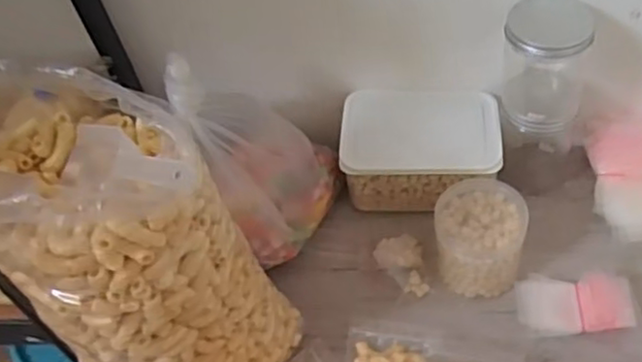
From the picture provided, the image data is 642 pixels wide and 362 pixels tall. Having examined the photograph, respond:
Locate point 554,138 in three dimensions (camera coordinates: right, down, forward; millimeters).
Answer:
(268, -49, 738)

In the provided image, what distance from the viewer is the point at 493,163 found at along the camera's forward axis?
726 mm

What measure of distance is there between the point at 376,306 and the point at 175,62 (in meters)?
0.334

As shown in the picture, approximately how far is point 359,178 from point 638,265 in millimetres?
326

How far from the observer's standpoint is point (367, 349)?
0.686 m

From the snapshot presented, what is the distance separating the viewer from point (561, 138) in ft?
2.414

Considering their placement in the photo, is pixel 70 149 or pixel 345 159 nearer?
pixel 70 149

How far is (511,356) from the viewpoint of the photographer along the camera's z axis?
2.157ft

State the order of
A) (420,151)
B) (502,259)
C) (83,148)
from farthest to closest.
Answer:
(420,151)
(502,259)
(83,148)

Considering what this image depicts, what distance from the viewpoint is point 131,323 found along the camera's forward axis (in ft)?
1.714

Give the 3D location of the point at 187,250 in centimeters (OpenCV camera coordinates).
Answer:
(-9.9, 5.2, 51.1)

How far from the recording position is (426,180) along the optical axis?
0.753 m

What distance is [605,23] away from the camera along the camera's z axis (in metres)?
0.679

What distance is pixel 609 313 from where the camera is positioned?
0.665m

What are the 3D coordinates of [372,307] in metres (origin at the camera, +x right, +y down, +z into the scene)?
(0.058, 0.139, 0.730)

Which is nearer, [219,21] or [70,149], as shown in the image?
[70,149]

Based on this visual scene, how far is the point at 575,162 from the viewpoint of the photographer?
0.781 m

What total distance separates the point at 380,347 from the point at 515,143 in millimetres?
277

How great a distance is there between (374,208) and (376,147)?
79mm

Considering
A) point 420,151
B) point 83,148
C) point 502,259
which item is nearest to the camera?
point 83,148

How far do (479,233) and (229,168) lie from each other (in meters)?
0.271

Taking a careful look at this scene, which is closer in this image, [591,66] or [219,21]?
[591,66]

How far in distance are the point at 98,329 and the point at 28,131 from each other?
171 millimetres
